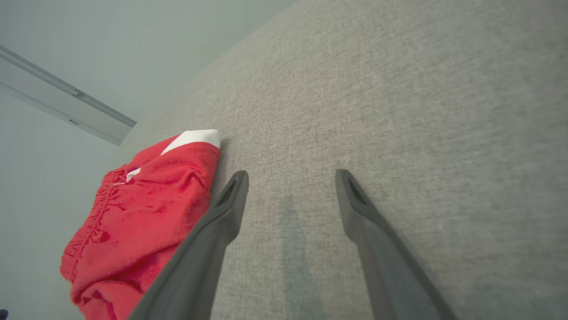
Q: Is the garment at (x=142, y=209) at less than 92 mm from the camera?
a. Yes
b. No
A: b. No
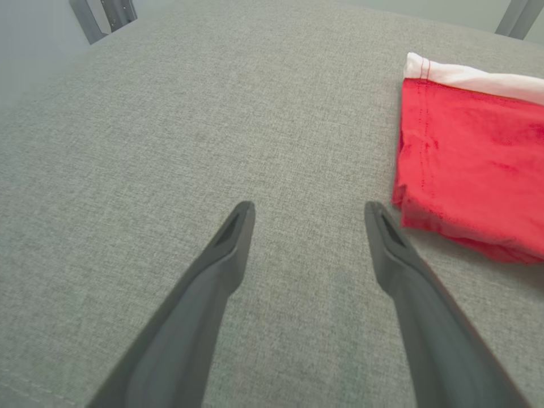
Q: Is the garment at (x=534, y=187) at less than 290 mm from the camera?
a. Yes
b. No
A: a. Yes
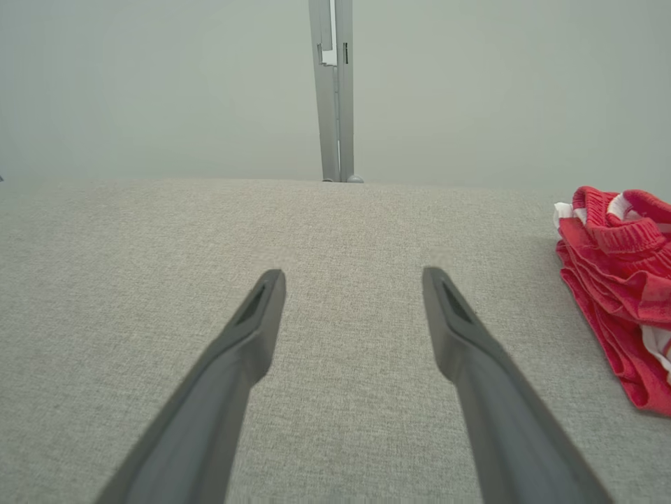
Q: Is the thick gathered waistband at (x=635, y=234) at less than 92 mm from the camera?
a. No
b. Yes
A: a. No
